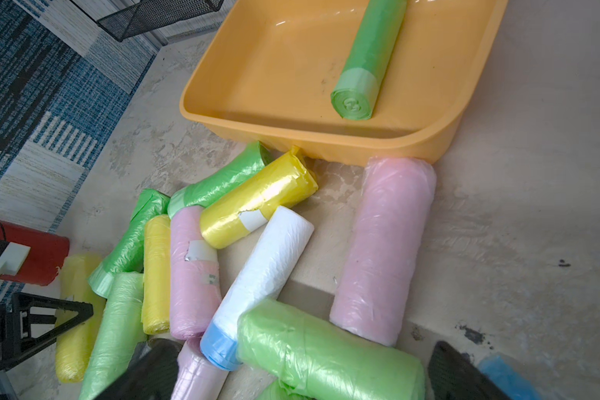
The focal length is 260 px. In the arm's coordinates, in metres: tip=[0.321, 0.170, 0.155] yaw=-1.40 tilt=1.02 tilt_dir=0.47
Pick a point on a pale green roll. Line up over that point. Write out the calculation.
Pale green roll: at (330, 368)
Going straight down, the gripper lands at: (368, 362)
Error right in the image: about -0.027 m
Error up in the image: about -0.004 m
Image right, in the arm's axes = (cos(yaw), sin(yaw)) = (cos(-1.40), sin(-1.40)) = (0.170, -0.985)
Image up, in the arm's axes = (-sin(yaw), cos(yaw)) = (0.985, 0.170)
Move = error right * image right + error up * image up = -0.027 * (0.170, -0.985) + (-0.004) * (0.985, 0.170) = (-0.009, 0.026) m
New position = tip + move = (0.321, 0.170) + (-0.009, 0.026) = (0.312, 0.196) m
Length of the move = sqrt((-0.009)^2 + 0.026^2) = 0.028 m
Already lined up (within 0.02 m)? 0.028 >= 0.02, so no
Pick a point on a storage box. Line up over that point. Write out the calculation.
Storage box: at (278, 64)
Going straight down, the gripper lands at: (368, 362)
Error right in the image: about -0.101 m
Error up in the image: about 0.373 m
Image right, in the arm's axes = (cos(yaw), sin(yaw)) = (cos(-1.40), sin(-1.40)) = (0.170, -0.985)
Image up, in the arm's axes = (-sin(yaw), cos(yaw)) = (0.985, 0.170)
Move = error right * image right + error up * image up = -0.101 * (0.170, -0.985) + 0.373 * (0.985, 0.170) = (0.350, 0.163) m
New position = tip + move = (0.321, 0.170) + (0.350, 0.163) = (0.671, 0.333) m
Length of the move = sqrt(0.350^2 + 0.163^2) = 0.386 m
Already lined up (within 0.02 m)? 0.386 >= 0.02, so no
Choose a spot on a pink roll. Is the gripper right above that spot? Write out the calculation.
Pink roll: at (382, 248)
Going straight down, the gripper lands at: (368, 362)
Error right in the image: about 0.018 m
Error up in the image: about 0.070 m
Image right, in the arm's axes = (cos(yaw), sin(yaw)) = (cos(-1.40), sin(-1.40)) = (0.170, -0.985)
Image up, in the arm's axes = (-sin(yaw), cos(yaw)) = (0.985, 0.170)
Move = error right * image right + error up * image up = 0.018 * (0.170, -0.985) + 0.070 * (0.985, 0.170) = (0.072, -0.006) m
New position = tip + move = (0.321, 0.170) + (0.072, -0.006) = (0.393, 0.164) m
Length of the move = sqrt(0.072^2 + (-0.006)^2) = 0.072 m
Lined up (within 0.02 m)? 0.072 >= 0.02, so no
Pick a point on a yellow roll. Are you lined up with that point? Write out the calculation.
Yellow roll: at (77, 272)
Going straight down, the gripper lands at: (368, 362)
Error right in the image: about -0.421 m
Error up in the image: about 0.105 m
Image right, in the arm's axes = (cos(yaw), sin(yaw)) = (cos(-1.40), sin(-1.40)) = (0.170, -0.985)
Image up, in the arm's axes = (-sin(yaw), cos(yaw)) = (0.985, 0.170)
Move = error right * image right + error up * image up = -0.421 * (0.170, -0.985) + 0.105 * (0.985, 0.170) = (0.032, 0.433) m
New position = tip + move = (0.321, 0.170) + (0.032, 0.433) = (0.353, 0.603) m
Length of the move = sqrt(0.032^2 + 0.433^2) = 0.434 m
Lined up (within 0.02 m)? 0.434 >= 0.02, so no
